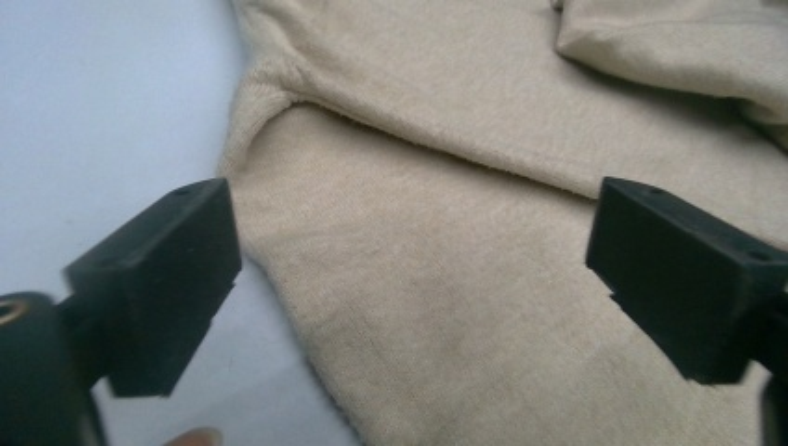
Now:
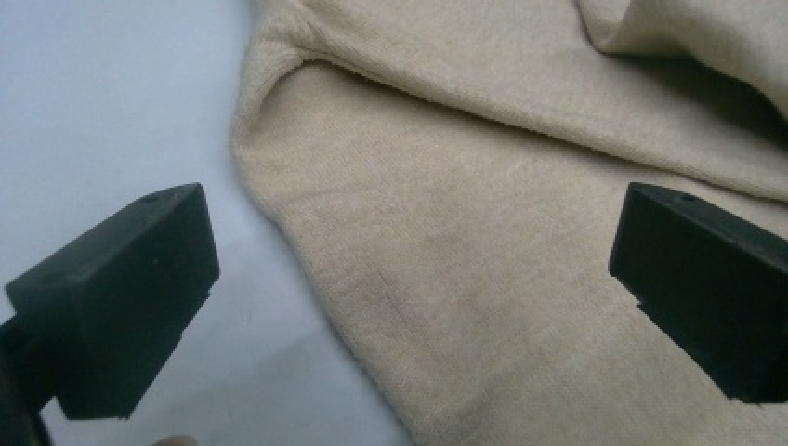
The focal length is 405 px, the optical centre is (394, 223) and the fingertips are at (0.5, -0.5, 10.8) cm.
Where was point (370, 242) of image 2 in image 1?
[355, 286]
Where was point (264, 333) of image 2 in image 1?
[245, 380]
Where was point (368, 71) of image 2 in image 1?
[356, 114]
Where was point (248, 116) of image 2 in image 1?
[235, 157]
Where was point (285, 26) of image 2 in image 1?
[274, 70]
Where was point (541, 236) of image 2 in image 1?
[524, 280]
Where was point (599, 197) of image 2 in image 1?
[579, 240]
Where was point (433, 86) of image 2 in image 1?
[419, 130]
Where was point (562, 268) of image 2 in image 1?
[544, 312]
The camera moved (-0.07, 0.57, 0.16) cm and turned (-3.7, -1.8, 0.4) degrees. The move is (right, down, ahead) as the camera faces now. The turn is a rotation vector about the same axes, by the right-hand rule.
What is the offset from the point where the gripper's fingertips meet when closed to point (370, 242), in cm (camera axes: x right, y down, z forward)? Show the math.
In image 1: (355, 286)
Lens distortion: small
Corrected for the turn = (355, 286) rotated by (3.7, 1.8, -0.4) degrees = (368, 260)
Shift in y = 260 - 242 = 18 px
Pixels from centre = 260 - 223 = 37 px
Depth = (focal length * move down - pixels from centre * move ahead) / shift = (405 * 0.57 - 37 * 0.16) / 18 = (230.85 - 5.92) / 18 = 224.93 / 18 = 12.5 cm
Right of the camera = (x - centre x) * depth / focal length = (370 - 394) * 12.5 / 405 = -0.7 cm
Down from the camera = (y - centre y) * depth / focal length = (242 - 223) * 12.5 / 405 = 0.6 cm
Offset = (right, down, depth) - fingertips = (-0.7, 0.6, 12.5) - (0.5, -0.5, 10.8) = (-1.2, 1.1, 1.7) cm
Between the fingers? maybe
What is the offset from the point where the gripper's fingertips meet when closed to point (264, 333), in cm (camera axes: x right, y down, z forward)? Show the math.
In image 1: (245, 380)
Lens distortion: small, but the parallax is too slight for a reliable depth
Depth by eye ≈ 11.4 cm
Right of the camera = (x - centre x) * depth / focal length = (264 - 394) * 11.4 / 405 = -3.7 cm
Down from the camera = (y - centre y) * depth / focal length = (333 - 223) * 11.4 / 405 = 3.1 cm
Offset = (right, down, depth) - fingertips = (-3.7, 3.1, 11.4) - (0.5, -0.5, 10.8) = (-4.2, 3.6, 0.6) cm
Between the fingers? no
